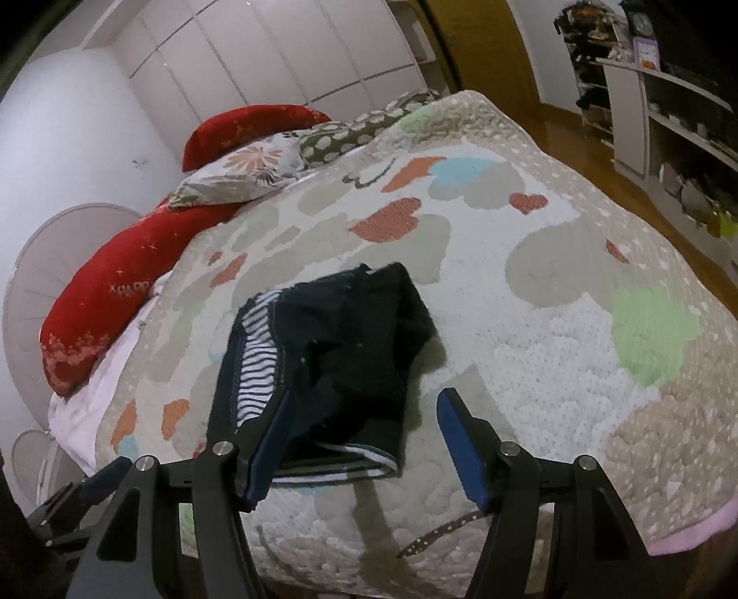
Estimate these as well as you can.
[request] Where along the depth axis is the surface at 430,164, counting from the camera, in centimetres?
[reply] 38.1 centimetres.
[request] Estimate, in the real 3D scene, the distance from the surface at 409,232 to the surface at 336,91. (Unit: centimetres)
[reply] 205.8 centimetres.
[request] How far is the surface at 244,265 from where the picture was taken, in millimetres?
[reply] 449 millimetres.
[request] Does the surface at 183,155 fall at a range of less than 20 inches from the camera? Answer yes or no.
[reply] No.
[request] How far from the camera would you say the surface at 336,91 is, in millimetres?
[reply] 1600 millimetres.
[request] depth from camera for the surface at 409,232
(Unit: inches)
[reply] 11.8 inches.
